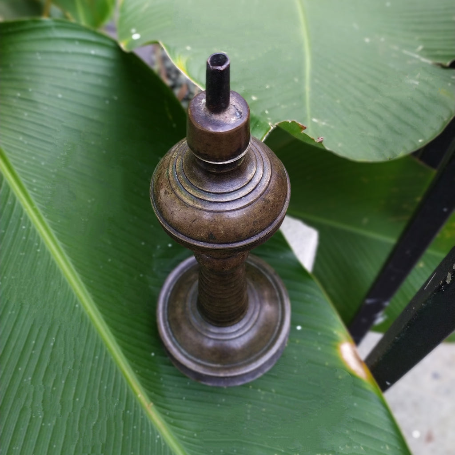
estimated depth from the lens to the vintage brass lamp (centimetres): 28.3
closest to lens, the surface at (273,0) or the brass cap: brass cap
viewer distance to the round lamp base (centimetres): 37.7
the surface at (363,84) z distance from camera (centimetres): 37.0
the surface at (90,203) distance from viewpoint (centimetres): 39.2
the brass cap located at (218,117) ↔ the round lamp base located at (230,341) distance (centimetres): 15.7
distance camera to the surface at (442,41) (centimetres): 37.9
